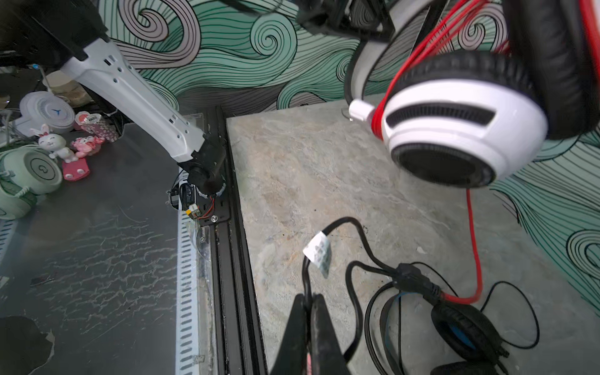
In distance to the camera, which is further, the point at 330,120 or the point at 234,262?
the point at 330,120

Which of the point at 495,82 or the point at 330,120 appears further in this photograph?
the point at 330,120

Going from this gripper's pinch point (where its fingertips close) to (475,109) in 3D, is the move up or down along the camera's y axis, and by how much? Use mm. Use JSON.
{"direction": "up", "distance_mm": 90}

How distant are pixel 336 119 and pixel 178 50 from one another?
50.0cm

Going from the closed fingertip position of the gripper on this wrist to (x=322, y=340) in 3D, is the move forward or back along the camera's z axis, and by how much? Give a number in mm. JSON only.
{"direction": "back", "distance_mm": 26}

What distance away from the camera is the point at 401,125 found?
14.8 centimetres

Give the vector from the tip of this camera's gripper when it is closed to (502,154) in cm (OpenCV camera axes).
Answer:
(11.5, -6.7, 3.0)

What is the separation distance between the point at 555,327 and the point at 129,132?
1.17 metres

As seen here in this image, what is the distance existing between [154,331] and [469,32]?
105.0 centimetres

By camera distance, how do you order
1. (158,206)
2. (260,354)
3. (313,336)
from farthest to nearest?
(158,206) > (260,354) > (313,336)

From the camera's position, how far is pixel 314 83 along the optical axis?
2.550ft

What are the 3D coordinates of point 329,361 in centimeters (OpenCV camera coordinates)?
(0.6, 4.9, 6.2)

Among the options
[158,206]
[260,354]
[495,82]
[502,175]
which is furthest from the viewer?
[158,206]

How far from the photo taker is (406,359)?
0.40 meters

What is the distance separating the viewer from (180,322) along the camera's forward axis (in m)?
0.40

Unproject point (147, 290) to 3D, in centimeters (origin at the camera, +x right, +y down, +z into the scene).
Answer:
(-32.6, 20.1, 42.5)

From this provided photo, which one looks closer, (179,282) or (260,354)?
(260,354)

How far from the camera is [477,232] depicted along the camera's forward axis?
0.56 metres

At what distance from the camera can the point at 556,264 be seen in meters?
0.52

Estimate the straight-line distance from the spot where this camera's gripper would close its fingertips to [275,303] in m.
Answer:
0.39

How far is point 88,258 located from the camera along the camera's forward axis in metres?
0.45

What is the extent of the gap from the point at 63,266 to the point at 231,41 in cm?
63.1

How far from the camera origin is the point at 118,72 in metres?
0.31

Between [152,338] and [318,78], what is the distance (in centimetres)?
80.0

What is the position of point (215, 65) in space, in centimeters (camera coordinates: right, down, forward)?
(-27.8, -33.4, 63.0)

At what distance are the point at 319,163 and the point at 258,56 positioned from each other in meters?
0.36

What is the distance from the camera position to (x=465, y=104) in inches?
4.75
